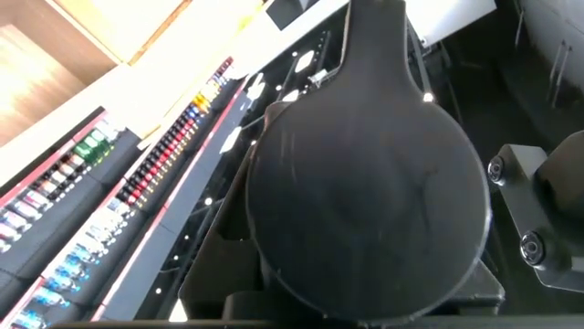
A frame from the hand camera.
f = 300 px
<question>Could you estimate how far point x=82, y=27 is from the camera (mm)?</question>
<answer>742 mm</answer>
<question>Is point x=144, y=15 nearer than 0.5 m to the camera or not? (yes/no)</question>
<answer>No</answer>
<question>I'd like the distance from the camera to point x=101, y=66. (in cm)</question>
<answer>80.0 cm</answer>
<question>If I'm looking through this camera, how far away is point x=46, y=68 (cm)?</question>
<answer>78.3 cm</answer>
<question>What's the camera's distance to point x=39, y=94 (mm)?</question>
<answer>750 mm</answer>
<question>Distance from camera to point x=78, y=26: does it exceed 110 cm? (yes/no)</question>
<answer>No</answer>
